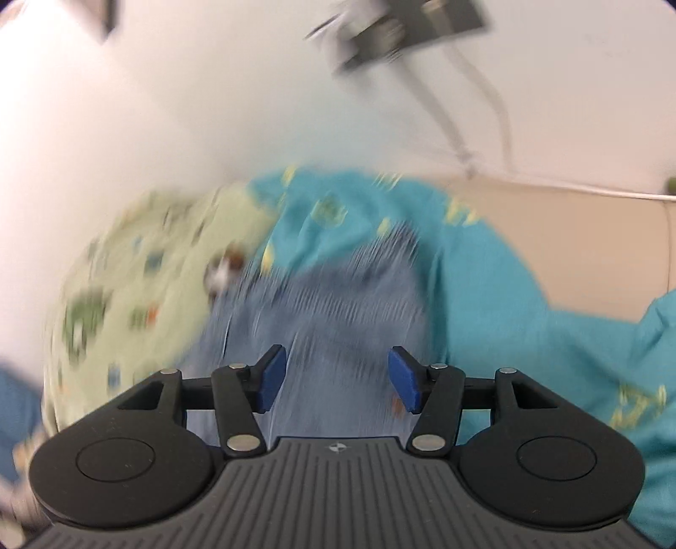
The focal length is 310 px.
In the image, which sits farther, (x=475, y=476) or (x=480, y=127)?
(x=480, y=127)

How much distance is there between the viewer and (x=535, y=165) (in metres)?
0.327

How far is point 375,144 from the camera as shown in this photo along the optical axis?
1.648 feet

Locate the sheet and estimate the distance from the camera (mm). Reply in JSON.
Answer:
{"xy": [485, 287], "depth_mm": 236}

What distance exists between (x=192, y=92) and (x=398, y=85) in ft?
2.047

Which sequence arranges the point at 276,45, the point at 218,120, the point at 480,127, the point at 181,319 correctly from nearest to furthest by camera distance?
the point at 480,127 < the point at 276,45 < the point at 181,319 < the point at 218,120

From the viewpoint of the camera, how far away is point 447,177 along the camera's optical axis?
1.415 ft

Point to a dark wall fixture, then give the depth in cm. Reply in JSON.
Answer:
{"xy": [405, 30], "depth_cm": 27.4}

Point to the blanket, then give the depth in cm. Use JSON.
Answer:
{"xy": [140, 295], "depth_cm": 57.3}

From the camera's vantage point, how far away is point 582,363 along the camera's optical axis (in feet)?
0.495

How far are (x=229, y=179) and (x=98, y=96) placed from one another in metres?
0.673

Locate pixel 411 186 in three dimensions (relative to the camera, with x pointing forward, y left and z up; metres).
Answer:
(0.397, -0.094, 0.118)

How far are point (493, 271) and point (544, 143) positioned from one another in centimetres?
19.8

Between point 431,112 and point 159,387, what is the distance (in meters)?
0.425

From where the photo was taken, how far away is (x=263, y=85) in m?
0.517

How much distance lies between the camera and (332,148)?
58.8 centimetres

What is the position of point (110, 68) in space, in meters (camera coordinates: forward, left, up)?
(0.761, 0.886, 0.801)

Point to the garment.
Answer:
(330,312)

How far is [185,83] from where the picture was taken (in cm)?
65.5

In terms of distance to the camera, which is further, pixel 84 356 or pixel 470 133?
pixel 84 356

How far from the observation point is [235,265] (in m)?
0.504
